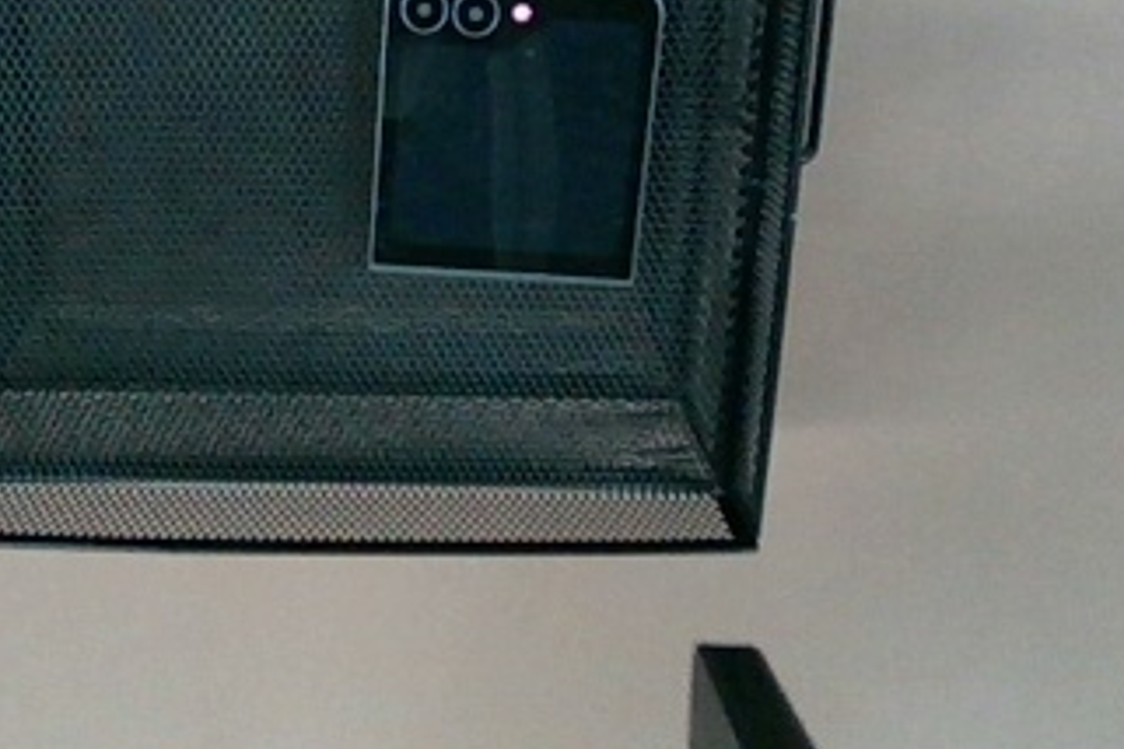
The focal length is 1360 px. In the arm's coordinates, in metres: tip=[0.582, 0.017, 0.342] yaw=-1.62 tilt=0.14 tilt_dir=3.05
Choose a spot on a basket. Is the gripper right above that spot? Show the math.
Basket: pixel (85, 327)
Where the gripper would land: (350, 203)
Error right in the picture: about -0.102 m
Error up in the picture: about -0.078 m
Picture right, in the arm's axes = (cos(yaw), sin(yaw)) = (cos(-1.62), sin(-1.62)) = (-0.049, -0.999)
Picture up, in the arm's axes = (-sin(yaw), cos(yaw)) = (0.999, -0.049)
Move = error right * picture right + error up * picture up = -0.102 * (-0.049, -0.999) + (-0.078) * (0.999, -0.049) = (-0.073, 0.106) m
Target = tip + move = (0.582, 0.017) + (-0.073, 0.106) = (0.509, 0.123) m
Length of the move = sqrt((-0.073)^2 + 0.106^2) = 0.129 m
Lined up (within 0.02 m)? 0.129 >= 0.02, so no
